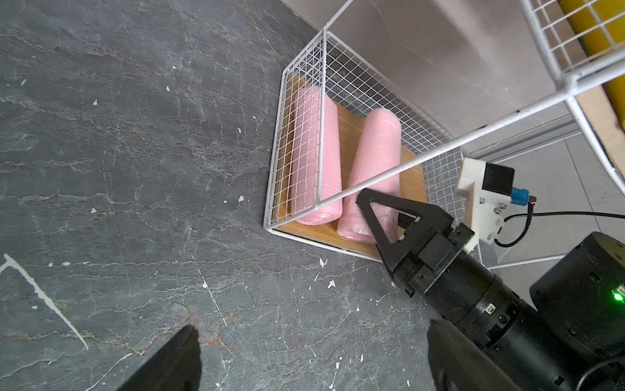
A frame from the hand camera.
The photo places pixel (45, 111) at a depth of 197 millimeters.
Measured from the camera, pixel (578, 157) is 616 millimeters away.
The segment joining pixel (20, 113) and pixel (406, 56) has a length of 520 millimeters.
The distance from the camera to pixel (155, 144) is 237 millimeters.
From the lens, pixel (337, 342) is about 299 millimeters away.
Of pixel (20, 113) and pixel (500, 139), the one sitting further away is pixel (500, 139).
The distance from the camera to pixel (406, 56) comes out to 507 millimeters.
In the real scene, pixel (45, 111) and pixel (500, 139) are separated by 840 millimeters, point to point.
